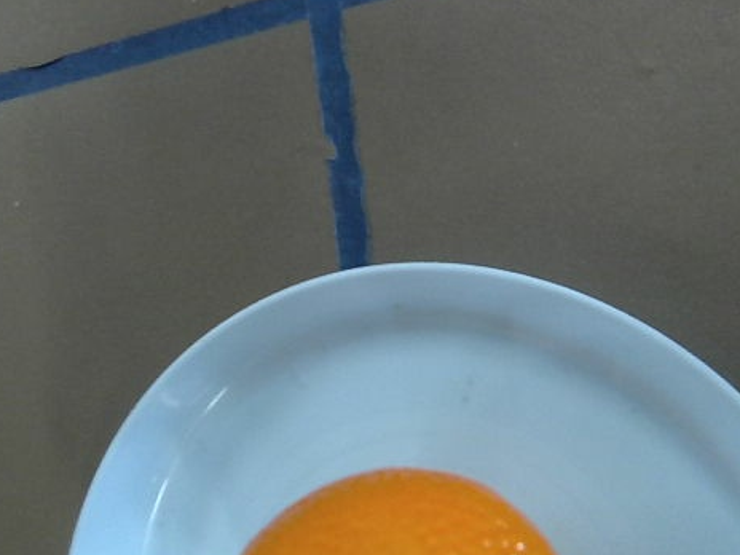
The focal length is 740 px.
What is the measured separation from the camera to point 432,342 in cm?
18.8

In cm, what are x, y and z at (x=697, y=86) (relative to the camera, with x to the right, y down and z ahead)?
(8.0, -4.7, 18.3)

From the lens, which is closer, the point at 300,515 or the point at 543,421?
the point at 300,515

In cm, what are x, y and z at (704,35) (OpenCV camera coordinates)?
(8.2, -6.0, 18.4)

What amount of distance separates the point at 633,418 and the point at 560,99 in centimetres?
8.1

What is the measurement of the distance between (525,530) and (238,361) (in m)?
0.083

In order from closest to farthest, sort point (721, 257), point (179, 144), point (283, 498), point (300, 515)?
point (300, 515)
point (721, 257)
point (283, 498)
point (179, 144)

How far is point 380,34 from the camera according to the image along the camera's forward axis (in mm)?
206

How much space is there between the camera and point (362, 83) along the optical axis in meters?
0.206

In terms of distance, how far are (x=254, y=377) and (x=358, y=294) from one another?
0.038 metres

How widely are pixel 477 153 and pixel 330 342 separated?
63 millimetres

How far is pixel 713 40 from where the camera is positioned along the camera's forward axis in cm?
18.3

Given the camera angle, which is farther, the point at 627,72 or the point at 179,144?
the point at 179,144

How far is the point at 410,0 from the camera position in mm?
204

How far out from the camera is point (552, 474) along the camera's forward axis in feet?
0.595

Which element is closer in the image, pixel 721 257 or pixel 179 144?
pixel 721 257

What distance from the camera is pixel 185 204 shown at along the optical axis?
0.218 m

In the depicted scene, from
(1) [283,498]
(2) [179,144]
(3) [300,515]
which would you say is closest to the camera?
(3) [300,515]

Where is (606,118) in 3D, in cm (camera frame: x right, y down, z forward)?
(6.0, -4.0, 18.8)

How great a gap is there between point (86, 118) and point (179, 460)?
0.364 feet

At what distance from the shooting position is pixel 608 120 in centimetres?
18.8

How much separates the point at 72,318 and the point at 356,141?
104mm

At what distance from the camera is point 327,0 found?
211 mm
